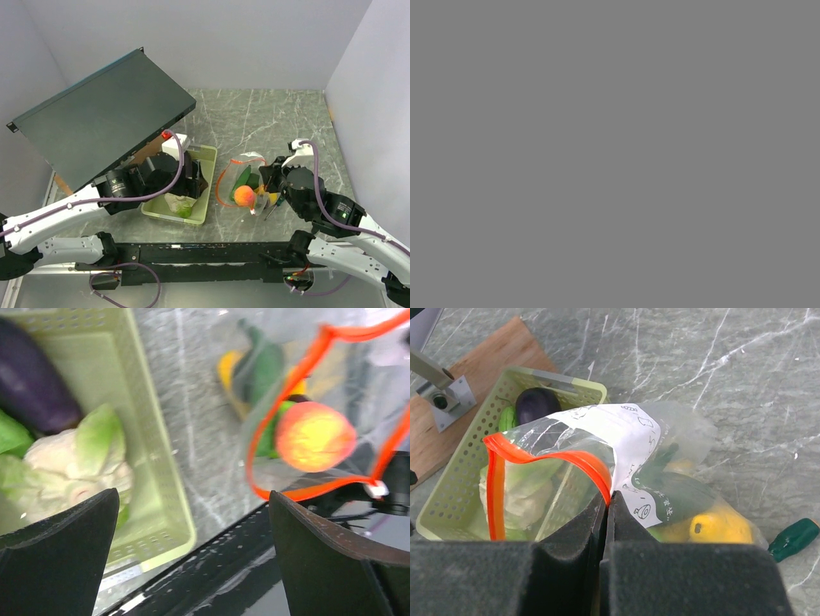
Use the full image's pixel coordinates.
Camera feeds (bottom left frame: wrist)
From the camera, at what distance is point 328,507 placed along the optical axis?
467 mm

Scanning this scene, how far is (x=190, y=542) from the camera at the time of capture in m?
0.296

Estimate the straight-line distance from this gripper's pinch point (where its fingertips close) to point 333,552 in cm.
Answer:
8.6

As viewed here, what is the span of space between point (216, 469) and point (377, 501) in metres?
0.231

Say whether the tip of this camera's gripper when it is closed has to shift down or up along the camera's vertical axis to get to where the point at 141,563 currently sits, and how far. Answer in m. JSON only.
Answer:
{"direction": "down", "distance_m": 0.084}

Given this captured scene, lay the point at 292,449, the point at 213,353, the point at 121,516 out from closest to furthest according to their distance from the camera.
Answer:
the point at 292,449 → the point at 121,516 → the point at 213,353

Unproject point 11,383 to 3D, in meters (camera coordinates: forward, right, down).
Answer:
(0.257, -0.181, -0.074)

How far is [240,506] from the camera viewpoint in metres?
0.417

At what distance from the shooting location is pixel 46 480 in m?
0.249

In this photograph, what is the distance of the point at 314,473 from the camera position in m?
0.257

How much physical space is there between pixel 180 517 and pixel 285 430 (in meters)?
0.155

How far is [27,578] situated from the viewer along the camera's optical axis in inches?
2.85

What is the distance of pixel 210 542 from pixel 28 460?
252mm

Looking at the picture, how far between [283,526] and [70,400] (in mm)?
263

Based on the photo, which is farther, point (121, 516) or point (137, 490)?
point (137, 490)

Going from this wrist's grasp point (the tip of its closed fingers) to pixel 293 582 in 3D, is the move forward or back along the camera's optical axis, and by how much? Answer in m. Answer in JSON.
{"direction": "back", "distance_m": 0.042}

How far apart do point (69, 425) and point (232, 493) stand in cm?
23.6

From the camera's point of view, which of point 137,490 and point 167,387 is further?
point 167,387

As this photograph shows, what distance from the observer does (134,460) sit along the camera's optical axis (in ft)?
1.169

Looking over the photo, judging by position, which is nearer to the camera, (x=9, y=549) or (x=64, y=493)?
(x=9, y=549)

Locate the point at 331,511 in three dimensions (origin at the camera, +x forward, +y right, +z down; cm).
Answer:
(47.3, 21.8, 8.5)

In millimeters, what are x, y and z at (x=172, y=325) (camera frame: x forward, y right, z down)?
(393, -47, -194)

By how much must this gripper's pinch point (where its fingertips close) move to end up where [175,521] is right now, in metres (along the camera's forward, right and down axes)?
(0.190, -0.030, 0.054)

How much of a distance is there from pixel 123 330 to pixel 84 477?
16.9cm

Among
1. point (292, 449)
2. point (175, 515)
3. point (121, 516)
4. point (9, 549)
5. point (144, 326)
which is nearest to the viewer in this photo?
point (9, 549)

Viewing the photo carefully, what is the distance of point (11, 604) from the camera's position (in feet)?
0.220

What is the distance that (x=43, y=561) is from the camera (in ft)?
0.261
